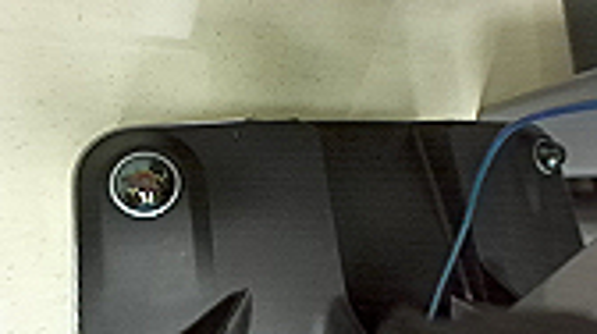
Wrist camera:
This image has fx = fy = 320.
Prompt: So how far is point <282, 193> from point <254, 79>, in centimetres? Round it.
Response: 37cm.

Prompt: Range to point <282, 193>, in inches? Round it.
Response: 12in.

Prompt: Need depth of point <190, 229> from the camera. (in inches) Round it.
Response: 11in.

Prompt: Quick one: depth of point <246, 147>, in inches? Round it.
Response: 12in.

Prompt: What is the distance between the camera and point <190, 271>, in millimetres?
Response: 271mm.

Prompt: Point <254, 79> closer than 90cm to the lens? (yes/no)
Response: Yes.

